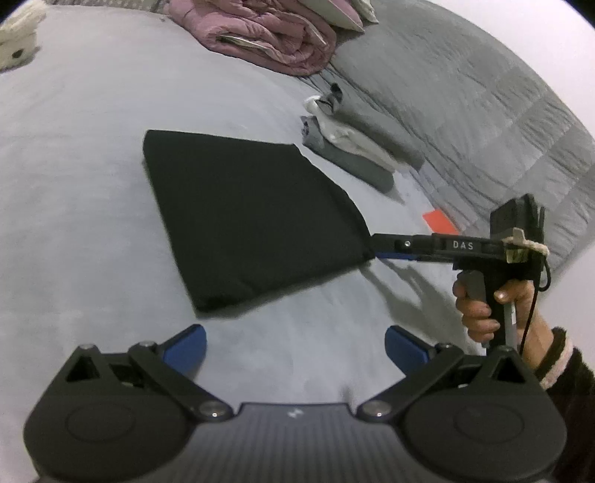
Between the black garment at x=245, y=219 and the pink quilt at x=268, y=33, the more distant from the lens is the pink quilt.
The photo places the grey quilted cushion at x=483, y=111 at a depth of 61.9cm.
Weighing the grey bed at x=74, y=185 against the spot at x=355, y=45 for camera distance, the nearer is the grey bed at x=74, y=185.
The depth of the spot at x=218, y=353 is 15.3cm.
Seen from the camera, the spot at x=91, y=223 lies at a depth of 15.0cm.
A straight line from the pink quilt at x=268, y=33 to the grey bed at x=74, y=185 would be 86.8cm long.
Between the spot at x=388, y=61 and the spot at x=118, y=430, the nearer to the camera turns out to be the spot at x=118, y=430.
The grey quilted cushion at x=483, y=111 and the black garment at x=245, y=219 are 85.7cm apart.
